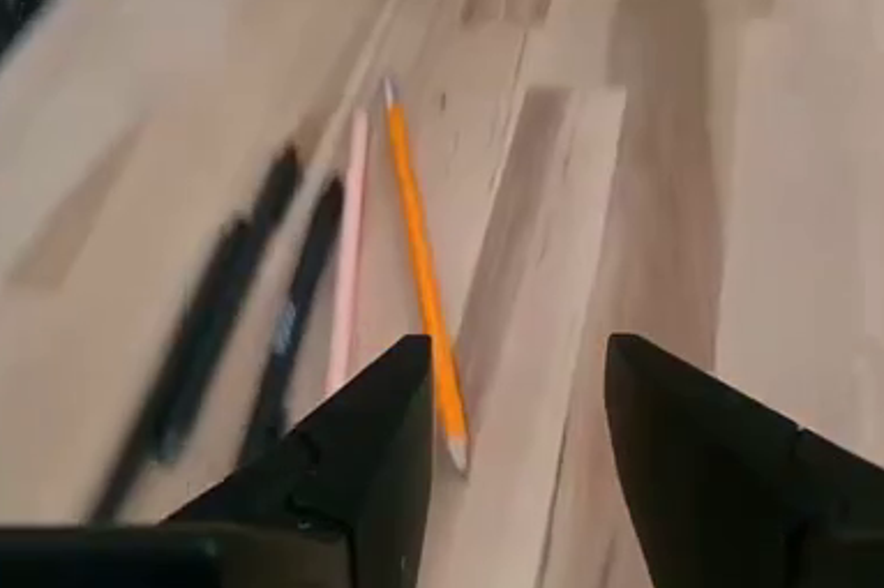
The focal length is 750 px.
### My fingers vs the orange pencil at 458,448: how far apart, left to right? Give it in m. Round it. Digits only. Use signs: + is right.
-0.01

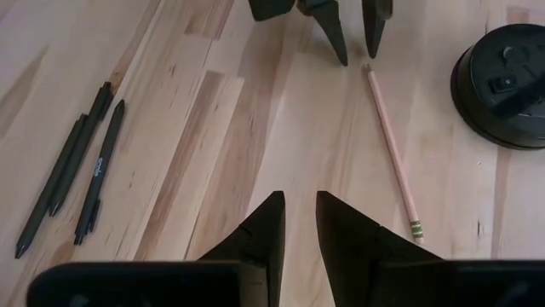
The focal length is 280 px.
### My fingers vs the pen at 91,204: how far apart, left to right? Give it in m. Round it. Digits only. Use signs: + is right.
-0.19

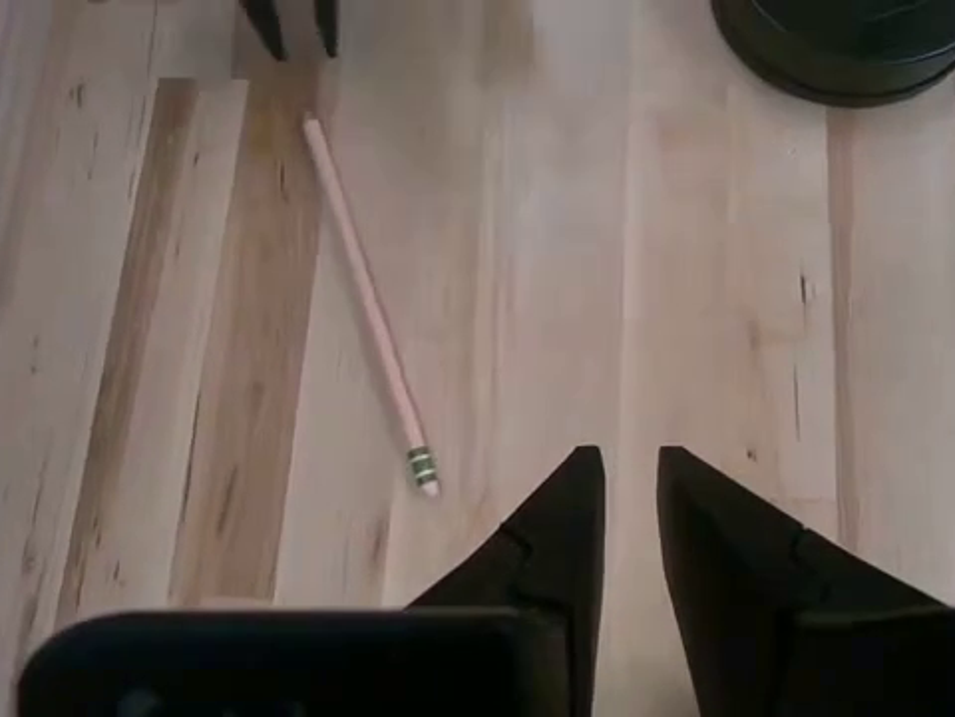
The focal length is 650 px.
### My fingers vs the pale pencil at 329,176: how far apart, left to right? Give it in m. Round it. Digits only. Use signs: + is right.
-0.12

